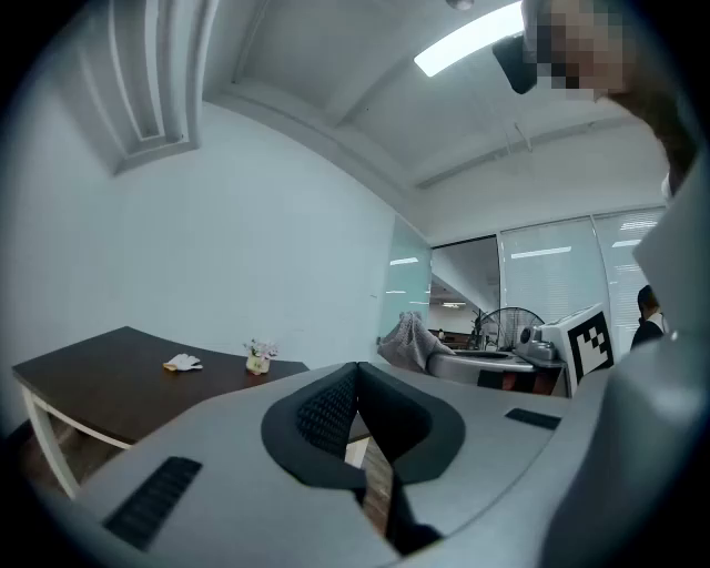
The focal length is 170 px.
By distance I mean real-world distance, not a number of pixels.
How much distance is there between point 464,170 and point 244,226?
320.3 centimetres

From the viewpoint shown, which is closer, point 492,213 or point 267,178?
point 267,178

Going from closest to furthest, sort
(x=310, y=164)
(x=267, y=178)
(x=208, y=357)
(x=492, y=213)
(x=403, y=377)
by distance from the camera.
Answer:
(x=403, y=377) < (x=208, y=357) < (x=267, y=178) < (x=310, y=164) < (x=492, y=213)

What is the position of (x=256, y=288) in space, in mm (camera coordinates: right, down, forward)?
(-688, 37, 1045)

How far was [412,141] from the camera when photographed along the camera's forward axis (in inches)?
80.39

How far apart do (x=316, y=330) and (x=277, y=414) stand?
1.318m

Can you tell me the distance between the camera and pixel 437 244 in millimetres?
2349

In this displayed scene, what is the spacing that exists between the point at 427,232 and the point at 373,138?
67.37 inches

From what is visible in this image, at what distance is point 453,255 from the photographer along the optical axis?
8.123 feet

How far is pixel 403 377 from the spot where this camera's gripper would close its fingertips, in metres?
0.028

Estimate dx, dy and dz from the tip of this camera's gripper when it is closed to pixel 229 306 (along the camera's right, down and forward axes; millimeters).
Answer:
(-835, 96, 811)

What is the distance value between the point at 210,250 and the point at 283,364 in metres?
0.899

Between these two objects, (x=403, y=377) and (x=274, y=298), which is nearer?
(x=403, y=377)

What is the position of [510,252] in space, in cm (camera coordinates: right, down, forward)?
(183.7, -37.6, 158.9)

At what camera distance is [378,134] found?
202.6 centimetres

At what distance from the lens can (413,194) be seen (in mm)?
2673

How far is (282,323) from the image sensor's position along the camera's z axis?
1.133 metres

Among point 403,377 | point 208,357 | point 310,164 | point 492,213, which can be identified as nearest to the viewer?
point 403,377

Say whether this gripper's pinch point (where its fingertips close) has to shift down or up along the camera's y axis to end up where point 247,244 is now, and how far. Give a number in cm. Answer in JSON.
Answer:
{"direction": "up", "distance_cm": 32.2}

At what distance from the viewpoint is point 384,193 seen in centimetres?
215.4

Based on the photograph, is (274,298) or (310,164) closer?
(274,298)

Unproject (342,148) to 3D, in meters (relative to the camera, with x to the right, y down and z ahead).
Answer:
(-0.195, -1.696, 1.759)

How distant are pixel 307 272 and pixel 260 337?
0.597 metres

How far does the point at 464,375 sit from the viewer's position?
12.8 centimetres

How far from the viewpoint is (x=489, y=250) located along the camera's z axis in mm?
2066

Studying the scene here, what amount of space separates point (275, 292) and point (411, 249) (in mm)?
1743

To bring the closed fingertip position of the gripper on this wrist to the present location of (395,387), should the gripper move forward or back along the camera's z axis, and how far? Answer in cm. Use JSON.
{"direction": "back", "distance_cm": 3.3}
